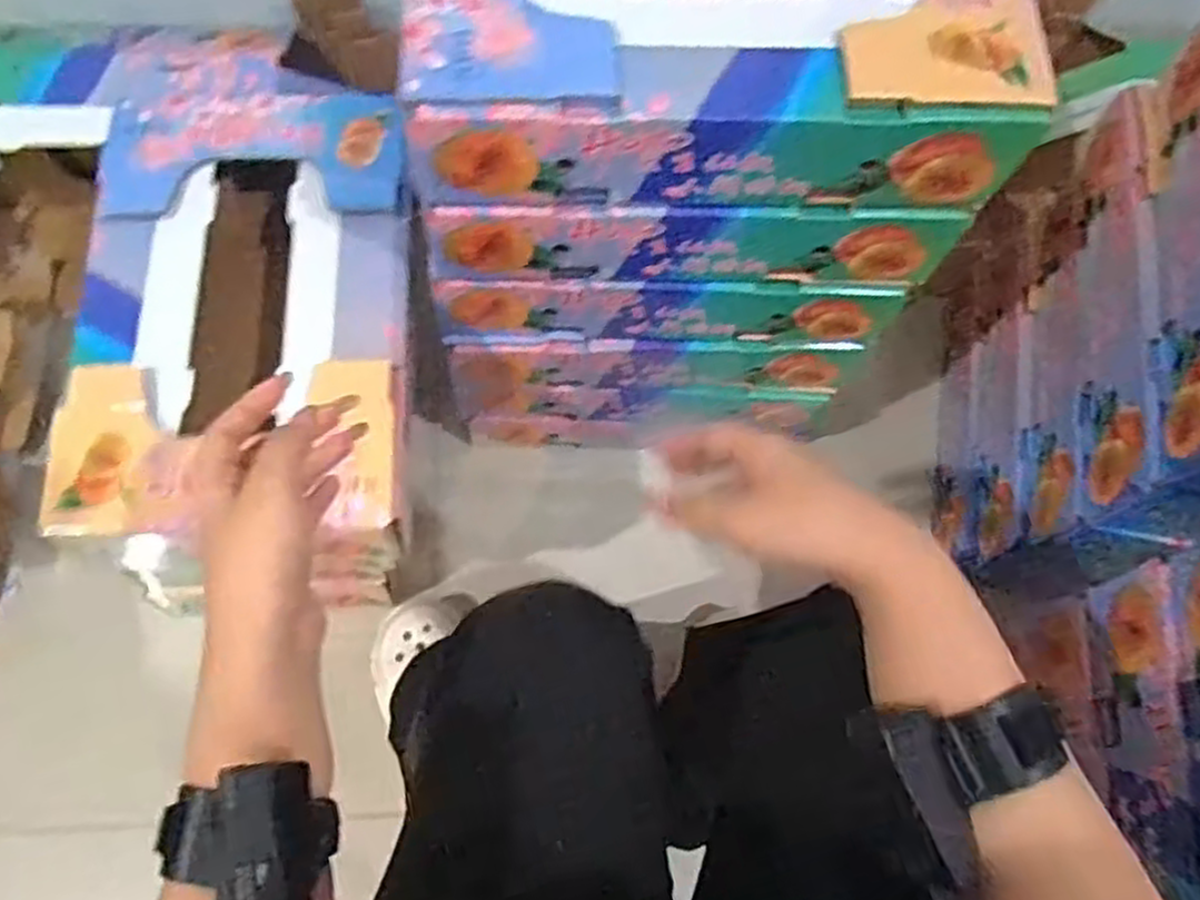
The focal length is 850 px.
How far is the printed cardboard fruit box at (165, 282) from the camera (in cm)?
70.1
